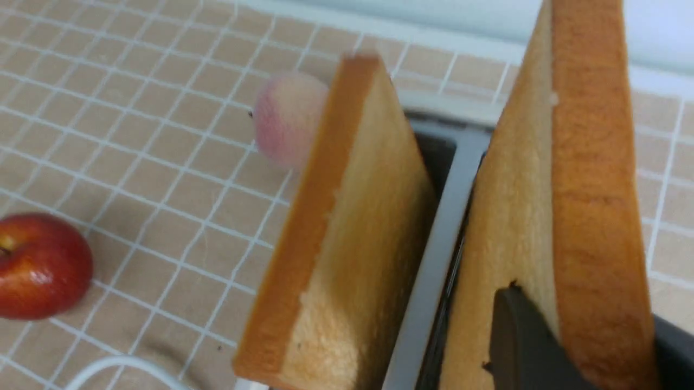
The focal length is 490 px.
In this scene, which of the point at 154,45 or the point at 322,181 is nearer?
the point at 322,181

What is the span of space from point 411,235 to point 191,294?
0.251 metres

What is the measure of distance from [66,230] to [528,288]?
397mm

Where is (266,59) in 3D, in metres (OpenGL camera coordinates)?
(-0.095, 0.151, -0.515)

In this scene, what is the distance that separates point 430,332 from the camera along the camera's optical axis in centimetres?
20.3

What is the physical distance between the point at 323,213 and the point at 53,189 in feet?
1.437

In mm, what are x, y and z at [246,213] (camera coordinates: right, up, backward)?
(-97, -9, -432)

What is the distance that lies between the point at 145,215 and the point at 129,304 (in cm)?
8.2

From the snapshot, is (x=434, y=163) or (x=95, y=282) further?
(x=95, y=282)

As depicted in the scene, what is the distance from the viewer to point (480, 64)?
47.0 centimetres

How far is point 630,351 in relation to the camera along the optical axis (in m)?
0.084

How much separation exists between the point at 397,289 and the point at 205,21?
0.461 m

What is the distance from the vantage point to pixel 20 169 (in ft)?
1.624

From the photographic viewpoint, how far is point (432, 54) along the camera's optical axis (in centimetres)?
48.8

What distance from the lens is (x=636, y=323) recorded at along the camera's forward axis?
8.1 centimetres

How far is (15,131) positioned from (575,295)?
1.965ft

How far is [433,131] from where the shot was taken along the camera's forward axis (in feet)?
0.785

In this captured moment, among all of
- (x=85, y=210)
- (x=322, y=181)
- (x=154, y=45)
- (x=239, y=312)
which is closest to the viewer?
(x=322, y=181)

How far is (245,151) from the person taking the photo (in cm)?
46.4

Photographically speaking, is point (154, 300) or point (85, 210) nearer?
point (154, 300)

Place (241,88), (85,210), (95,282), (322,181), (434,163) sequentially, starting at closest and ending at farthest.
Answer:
(322,181) < (434,163) < (95,282) < (85,210) < (241,88)

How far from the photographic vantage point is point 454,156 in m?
0.233

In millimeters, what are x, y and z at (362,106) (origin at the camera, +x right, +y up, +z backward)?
(2, 30, -153)
